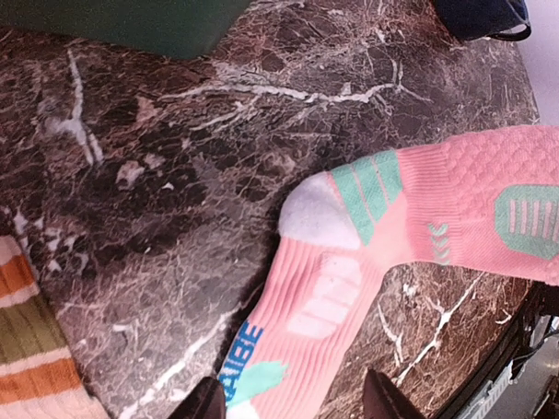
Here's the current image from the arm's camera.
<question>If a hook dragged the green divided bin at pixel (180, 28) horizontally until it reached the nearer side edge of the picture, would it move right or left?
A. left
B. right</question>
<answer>A</answer>
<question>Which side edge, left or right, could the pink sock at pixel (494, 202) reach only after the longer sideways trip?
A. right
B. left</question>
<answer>B</answer>
